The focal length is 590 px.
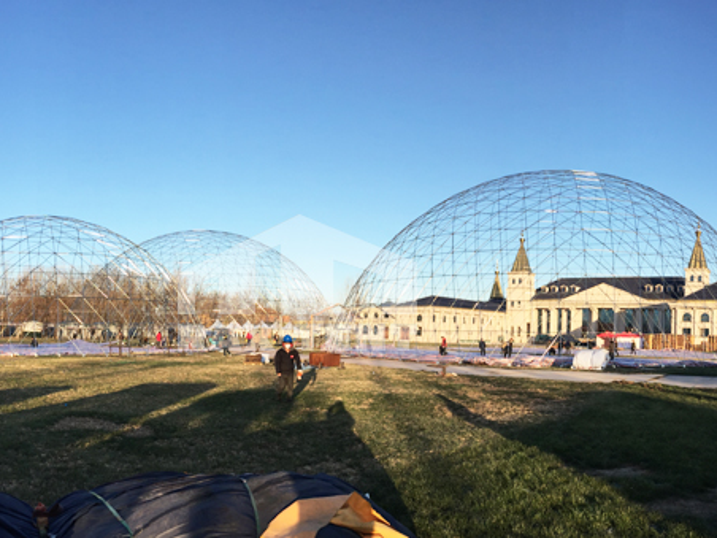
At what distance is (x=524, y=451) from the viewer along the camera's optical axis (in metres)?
9.55

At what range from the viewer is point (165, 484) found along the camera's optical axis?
5.37m

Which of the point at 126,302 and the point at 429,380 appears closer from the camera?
the point at 429,380

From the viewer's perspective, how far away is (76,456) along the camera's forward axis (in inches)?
345

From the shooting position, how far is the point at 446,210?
3854 cm

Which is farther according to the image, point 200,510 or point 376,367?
point 376,367

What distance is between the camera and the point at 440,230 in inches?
1489

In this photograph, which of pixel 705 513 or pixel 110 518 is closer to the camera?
pixel 110 518

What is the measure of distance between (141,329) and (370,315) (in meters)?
16.1

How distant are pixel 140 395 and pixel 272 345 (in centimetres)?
3209

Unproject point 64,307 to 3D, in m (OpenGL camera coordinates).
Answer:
(-18.07, -2.35, -35.21)

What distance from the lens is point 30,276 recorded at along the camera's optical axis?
35327mm

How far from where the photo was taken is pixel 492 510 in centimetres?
673

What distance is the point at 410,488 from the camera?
7.59 meters

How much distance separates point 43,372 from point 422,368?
51.2 feet

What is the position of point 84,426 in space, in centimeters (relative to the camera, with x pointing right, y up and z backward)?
(-524, -301, -1100)

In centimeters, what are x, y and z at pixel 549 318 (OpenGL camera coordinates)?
(2068, -536, -6641)

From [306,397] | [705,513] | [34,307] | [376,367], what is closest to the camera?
[705,513]

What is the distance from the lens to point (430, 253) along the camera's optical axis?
37327 millimetres

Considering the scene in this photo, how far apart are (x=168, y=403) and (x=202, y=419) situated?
2.33m

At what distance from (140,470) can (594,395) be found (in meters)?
12.7

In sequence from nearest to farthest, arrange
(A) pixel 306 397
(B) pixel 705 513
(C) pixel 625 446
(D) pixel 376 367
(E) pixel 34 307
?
(B) pixel 705 513
(C) pixel 625 446
(A) pixel 306 397
(D) pixel 376 367
(E) pixel 34 307

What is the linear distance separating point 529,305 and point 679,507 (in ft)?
160
